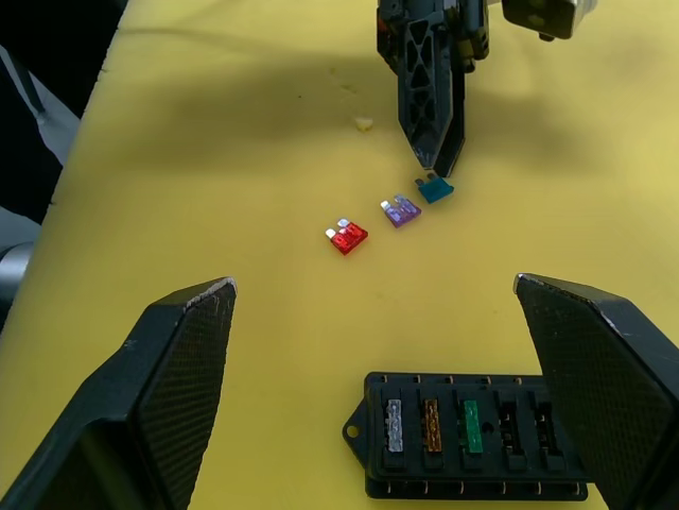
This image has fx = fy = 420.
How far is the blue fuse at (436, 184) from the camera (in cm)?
27.0
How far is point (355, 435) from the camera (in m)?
0.191
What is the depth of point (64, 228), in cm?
24.4
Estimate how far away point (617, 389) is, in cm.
6.7
